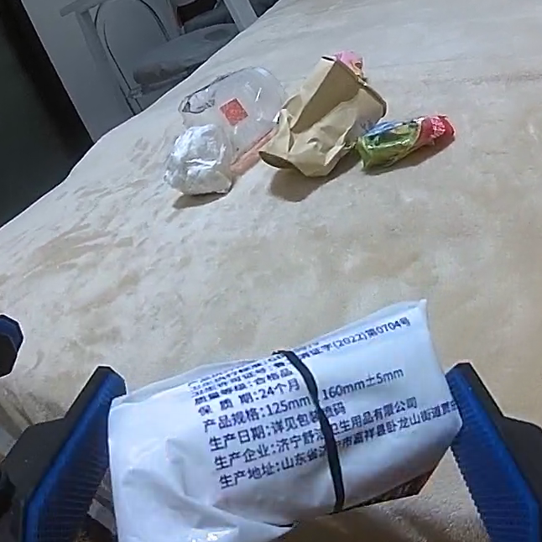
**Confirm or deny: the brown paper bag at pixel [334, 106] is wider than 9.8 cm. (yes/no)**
No.

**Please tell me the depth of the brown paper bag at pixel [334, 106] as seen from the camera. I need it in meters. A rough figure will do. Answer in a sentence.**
From where the picture was taken, the brown paper bag at pixel [334, 106] is about 0.36 m away.

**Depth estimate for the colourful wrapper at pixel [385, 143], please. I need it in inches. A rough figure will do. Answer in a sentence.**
The estimated depth of the colourful wrapper at pixel [385, 143] from the camera is 13 in.

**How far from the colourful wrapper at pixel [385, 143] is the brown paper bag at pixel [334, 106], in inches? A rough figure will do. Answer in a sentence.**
The distance of the brown paper bag at pixel [334, 106] from the colourful wrapper at pixel [385, 143] is about 2 in.

